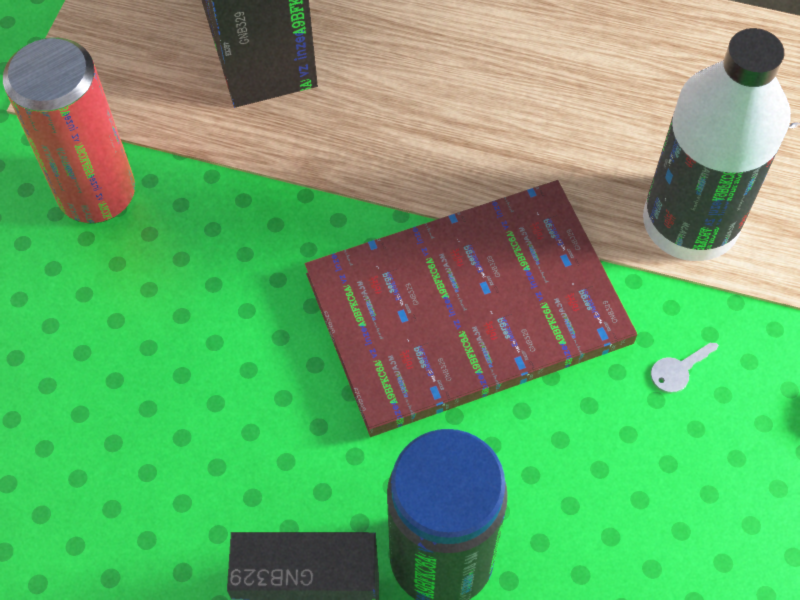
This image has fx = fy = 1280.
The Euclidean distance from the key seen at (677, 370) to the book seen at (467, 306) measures 14 centimeters.
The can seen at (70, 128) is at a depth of 75 centimeters.
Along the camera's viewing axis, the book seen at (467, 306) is 80 centimeters out.
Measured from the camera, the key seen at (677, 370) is 79 centimeters away.
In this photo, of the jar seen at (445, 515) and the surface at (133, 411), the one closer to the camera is the jar seen at (445, 515).
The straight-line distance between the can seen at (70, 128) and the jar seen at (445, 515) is 33 centimeters.
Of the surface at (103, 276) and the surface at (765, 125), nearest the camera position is the surface at (765, 125).
